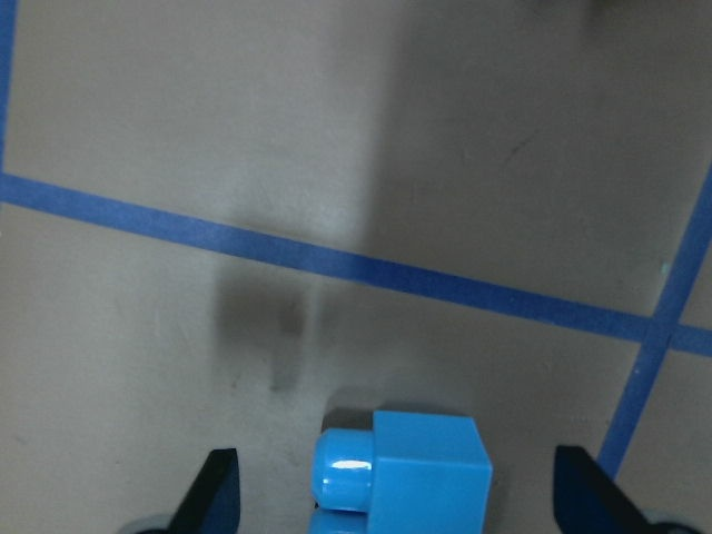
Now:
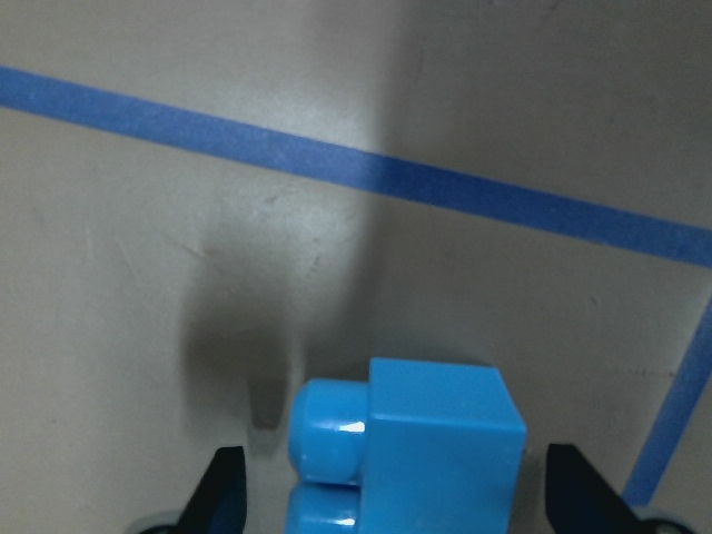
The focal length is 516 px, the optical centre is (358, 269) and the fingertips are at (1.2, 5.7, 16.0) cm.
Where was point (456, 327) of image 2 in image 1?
[440, 387]
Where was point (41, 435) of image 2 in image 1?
[107, 474]
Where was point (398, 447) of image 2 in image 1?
[396, 482]
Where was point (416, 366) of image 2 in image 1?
[408, 418]
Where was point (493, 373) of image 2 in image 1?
[469, 422]
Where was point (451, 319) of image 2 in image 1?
[436, 381]
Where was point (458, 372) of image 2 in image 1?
[442, 422]
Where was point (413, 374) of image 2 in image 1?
[406, 424]
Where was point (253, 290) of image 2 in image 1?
[282, 359]
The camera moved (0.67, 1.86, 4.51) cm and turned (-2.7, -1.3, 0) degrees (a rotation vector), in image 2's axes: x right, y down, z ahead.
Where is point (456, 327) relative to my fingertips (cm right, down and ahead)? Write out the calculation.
In image 1: (440, 387)
Lens distortion: small
With the camera's turn undone = (440, 387) rotated by (2.7, 1.3, 0) degrees = (451, 362)
Parallax in y = 362 - 327 = 35 px
Pixels from centre = 362 - 269 = 93 px
Depth = (focal length * move down - pixels from centre * move ahead) / parallax = (516 * 1.86 - 93 * 4.51) / 35 = (959.76 - 419.43) / 35 = 540.33 / 35 = 15.4 cm
Right of the camera = (x - centre x) * depth / focal length = (456 - 358) * 15.4 / 516 = 2.9 cm
Down from the camera = (y - centre y) * depth / focal length = (327 - 269) * 15.4 / 516 = 1.7 cm
Offset = (right, down, depth) - fingertips = (2.9, 1.7, 15.4) - (1.2, 5.7, 16.0) = (1.7, -4.0, -0.6) cm
Between the fingers? no
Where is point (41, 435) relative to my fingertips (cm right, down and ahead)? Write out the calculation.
In image 1: (107, 474)
Lens distortion: small
With the camera's turn undone = (107, 474) rotated by (2.7, 1.3, 0) degrees = (125, 444)
Parallax in x = 125 - 41 = 84 px
Pixels from centre = 125 - 358 = -233 px
Depth = (focal length * move right - pixels from centre * move ahead) / parallax = (516 * 0.67 - (-233) * 4.51) / 84 = (345.72 - (-1050.83)) / 84 = 1396.55 / 84 = 16.6 cm
Right of the camera = (x - centre x) * depth / focal length = (41 - 358) * 16.6 / 516 = -10.2 cm
Down from the camera = (y - centre y) * depth / focal length = (435 - 269) * 16.6 / 516 = 5.3 cm
Offset = (right, down, depth) - fingertips = (-10.2, 5.3, 16.6) - (1.2, 5.7, 16.0) = (-11.4, -0.4, 0.6) cm
Between the fingers? no
